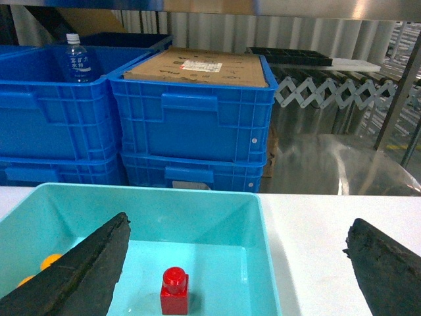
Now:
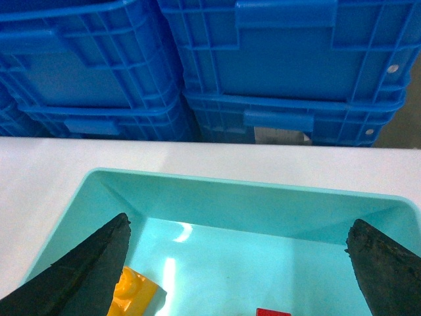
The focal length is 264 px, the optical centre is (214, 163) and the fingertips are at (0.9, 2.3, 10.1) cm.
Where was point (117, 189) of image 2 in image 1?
[59, 205]
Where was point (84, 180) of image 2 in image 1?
[32, 192]
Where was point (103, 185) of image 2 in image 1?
[48, 200]
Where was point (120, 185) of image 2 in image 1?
[63, 201]
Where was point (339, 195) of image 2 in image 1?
[219, 193]
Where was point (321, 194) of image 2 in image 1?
[209, 193]
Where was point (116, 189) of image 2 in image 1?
[58, 205]
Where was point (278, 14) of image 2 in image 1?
[186, 102]
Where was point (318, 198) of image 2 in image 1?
[207, 197]
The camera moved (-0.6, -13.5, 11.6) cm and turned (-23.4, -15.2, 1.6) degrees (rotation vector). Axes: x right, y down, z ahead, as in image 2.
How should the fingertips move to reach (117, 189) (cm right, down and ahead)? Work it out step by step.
In image 1: (59, 205)
Lens distortion: small
Without the rotation = (59, 205) rotated by (23.4, 15.2, -1.6) degrees = (141, 99)
Shift in y = 99 - 189 = -90 px
Pixels from centre = 99 - 163 = -64 px
Depth = (focal length × move down - pixels from centre × move ahead) / shift = (264 × (-13.5) - (-64) × 11.6) / (-90) = (-3564 - (-742.4)) / (-90) = -2821.6 / (-90) = 31.4 cm
Right of the camera = (x - centre x) × depth / focal length = (117 - 214) × 31.4 / 264 = -11.5 cm
Down from the camera = (y - centre y) × depth / focal length = (189 - 163) × 31.4 / 264 = 3.1 cm
Offset = (right, down, depth) - fingertips = (-11.5, 3.1, 31.4) - (0.9, 2.3, 10.1) = (-12.4, 0.8, 21.3) cm
Would closing now pinch that exact spot? no
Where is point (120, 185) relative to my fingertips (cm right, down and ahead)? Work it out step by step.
In image 1: (63, 201)
Lens distortion: small
Without the rotation = (63, 201) rotated by (23.4, 15.2, -1.6) degrees = (143, 95)
Shift in y = 95 - 185 = -90 px
Pixels from centre = 95 - 163 = -68 px
Depth = (focal length × move down - pixels from centre × move ahead) / shift = (264 × (-13.5) - (-68) × 11.6) / (-90) = (-3564 - (-788.8)) / (-90) = -2775.2 / (-90) = 30.8 cm
Right of the camera = (x - centre x) × depth / focal length = (120 - 214) × 30.8 / 264 = -11.0 cm
Down from the camera = (y - centre y) × depth / focal length = (185 - 163) × 30.8 / 264 = 2.6 cm
Offset = (right, down, depth) - fingertips = (-11.0, 2.6, 30.8) - (0.9, 2.3, 10.1) = (-11.9, 0.3, 20.7) cm
Would closing now pinch that exact spot? no
